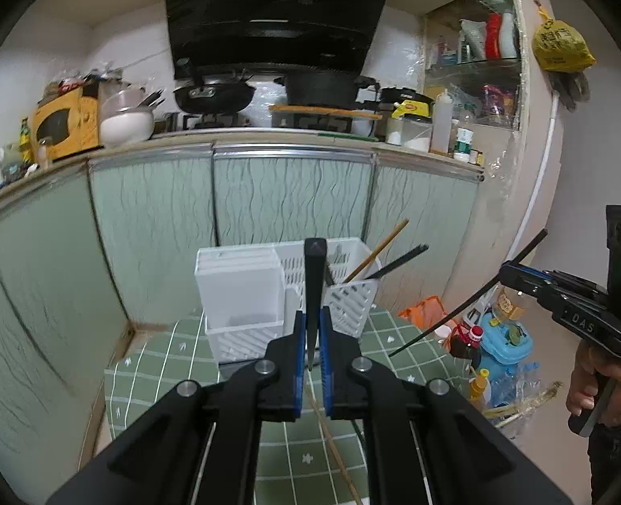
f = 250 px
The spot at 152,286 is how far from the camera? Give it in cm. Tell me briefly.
75.1 cm, roughly.
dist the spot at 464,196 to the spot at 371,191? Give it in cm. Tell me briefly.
Roughly 37.8 cm.
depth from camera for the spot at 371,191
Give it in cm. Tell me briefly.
69.4 cm or so.
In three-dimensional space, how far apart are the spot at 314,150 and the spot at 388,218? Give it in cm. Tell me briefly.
About 30.7 cm, straight-line.
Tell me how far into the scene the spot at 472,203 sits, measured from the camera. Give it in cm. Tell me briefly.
Looks like 76.5 cm.
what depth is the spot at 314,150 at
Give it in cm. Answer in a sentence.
The depth is 63.0 cm.
